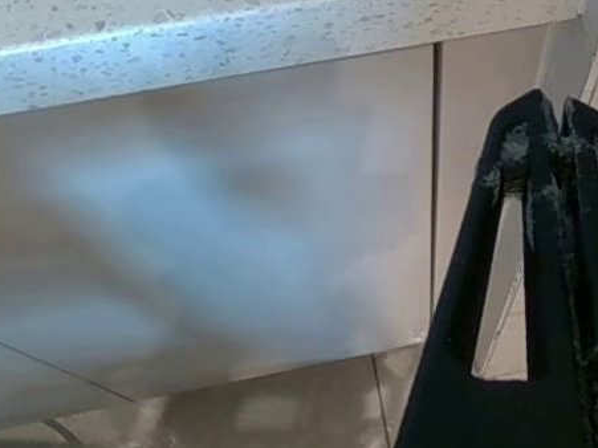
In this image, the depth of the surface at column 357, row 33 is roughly 309 mm.
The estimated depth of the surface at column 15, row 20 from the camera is 310 mm.
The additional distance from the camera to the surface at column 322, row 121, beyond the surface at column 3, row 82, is 107 mm.
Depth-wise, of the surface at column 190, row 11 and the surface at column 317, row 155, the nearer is the surface at column 190, row 11.
